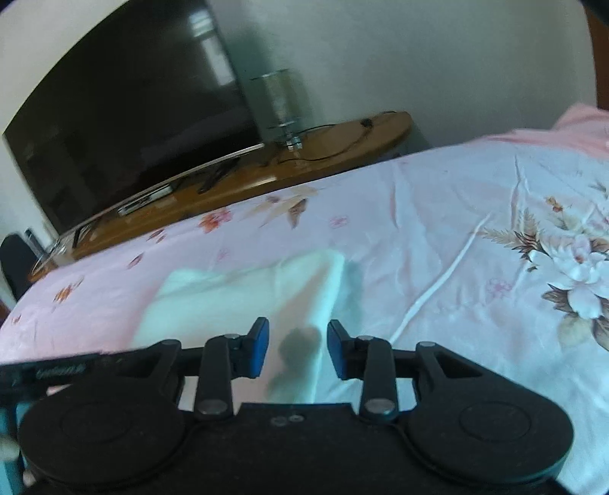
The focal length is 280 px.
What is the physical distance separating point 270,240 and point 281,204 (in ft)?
0.278

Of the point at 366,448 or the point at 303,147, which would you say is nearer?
the point at 366,448

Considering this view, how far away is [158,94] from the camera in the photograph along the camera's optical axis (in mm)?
719

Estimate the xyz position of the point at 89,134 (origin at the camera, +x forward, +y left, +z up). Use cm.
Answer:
(78.1, 77.7, 46.6)

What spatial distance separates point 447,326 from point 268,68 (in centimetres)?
103.8

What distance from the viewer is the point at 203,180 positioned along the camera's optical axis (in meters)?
0.925

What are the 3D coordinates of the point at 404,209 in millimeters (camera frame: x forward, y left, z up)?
(320, -130, 59)

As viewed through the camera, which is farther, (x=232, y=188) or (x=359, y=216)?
(x=232, y=188)

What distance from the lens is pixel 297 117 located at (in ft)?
3.005

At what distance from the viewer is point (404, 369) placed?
0.088 metres

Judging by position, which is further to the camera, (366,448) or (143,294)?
(143,294)

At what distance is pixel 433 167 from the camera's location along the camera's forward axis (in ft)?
1.225

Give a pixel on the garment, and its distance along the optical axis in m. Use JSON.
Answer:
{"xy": [236, 297], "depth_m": 0.245}

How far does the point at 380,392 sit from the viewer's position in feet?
0.205

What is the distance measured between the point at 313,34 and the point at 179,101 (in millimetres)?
533

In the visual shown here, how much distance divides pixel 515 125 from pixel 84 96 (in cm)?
173.4

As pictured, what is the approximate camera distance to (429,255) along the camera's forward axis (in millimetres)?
253

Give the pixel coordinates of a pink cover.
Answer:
(582,126)

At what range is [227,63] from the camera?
66.9 cm
